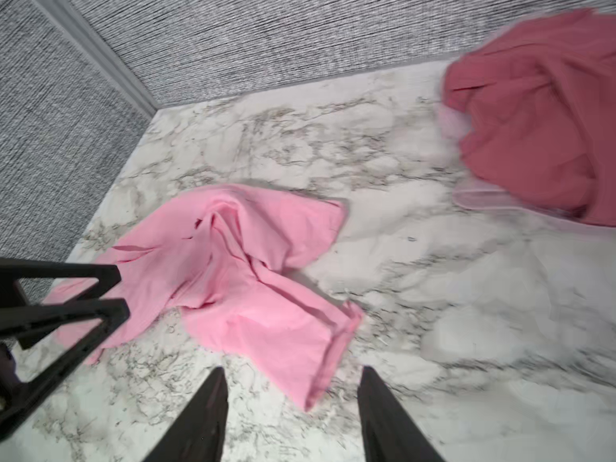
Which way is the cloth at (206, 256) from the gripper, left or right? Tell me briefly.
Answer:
Going by the photo, left.
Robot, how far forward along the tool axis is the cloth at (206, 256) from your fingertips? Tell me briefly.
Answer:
23.9 cm from the fingertips.
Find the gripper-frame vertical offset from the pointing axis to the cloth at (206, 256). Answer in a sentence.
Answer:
It's 9.9 cm down in the gripper's frame.
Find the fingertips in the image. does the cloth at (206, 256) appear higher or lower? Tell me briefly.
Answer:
In the image, the cloth at (206, 256) appears higher than the fingertips.
